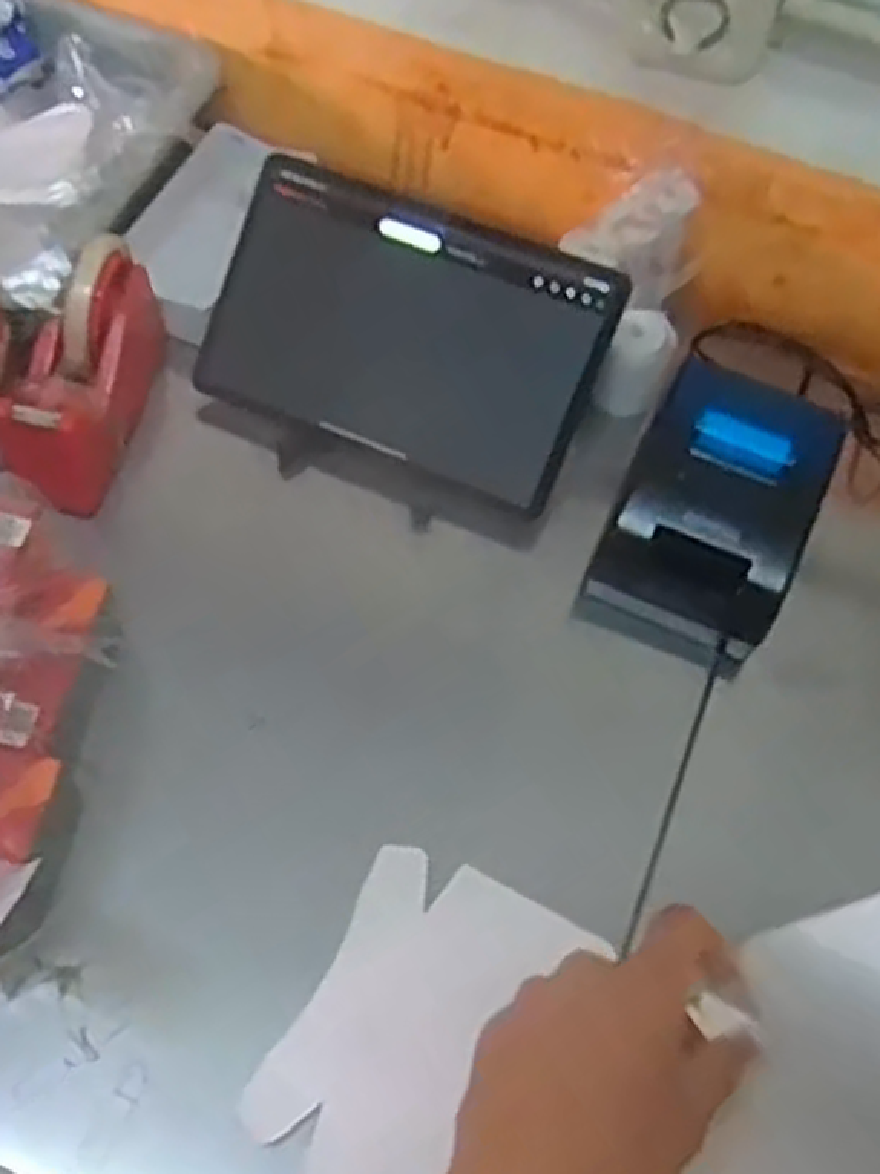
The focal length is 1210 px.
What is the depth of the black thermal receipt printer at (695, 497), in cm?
75.7
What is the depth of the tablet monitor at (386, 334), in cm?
79.0
